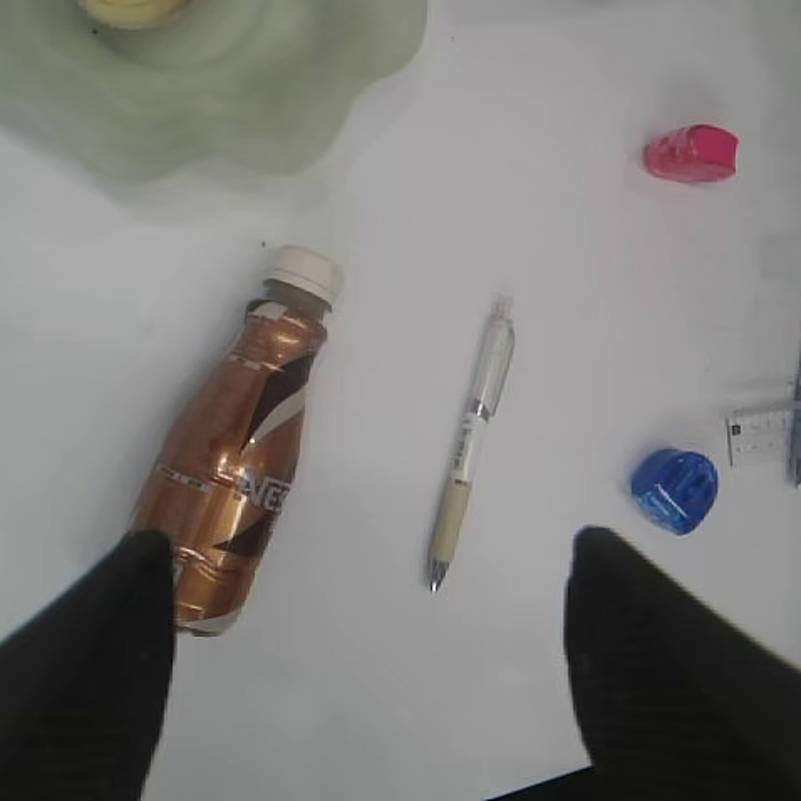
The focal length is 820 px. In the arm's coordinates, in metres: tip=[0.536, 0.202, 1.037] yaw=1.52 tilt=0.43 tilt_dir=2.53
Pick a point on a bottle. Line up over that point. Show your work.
Bottle: at (218, 483)
Where the gripper would land: (236, 447)
Error right in the picture ≈ -0.006 m
Error up in the picture ≈ -0.013 m
Picture right, in the arm's axes = (cos(yaw), sin(yaw)) = (cos(1.52), sin(1.52)) = (0.051, 0.999)
Picture up, in the arm's axes = (-sin(yaw), cos(yaw)) = (-0.999, 0.051)
Move = error right · picture right + error up · picture up = -0.006 · (0.051, 0.999) + (-0.013) · (-0.999, 0.051) = (0.013, -0.007) m
New position = tip + move = (0.536, 0.202) + (0.013, -0.007) = (0.549, 0.195) m
Distance to move = √(0.013² + (-0.007)²) = 0.015 m
Lined up before the move (within 0.02 m)? 0.015 < 0.02, so yes
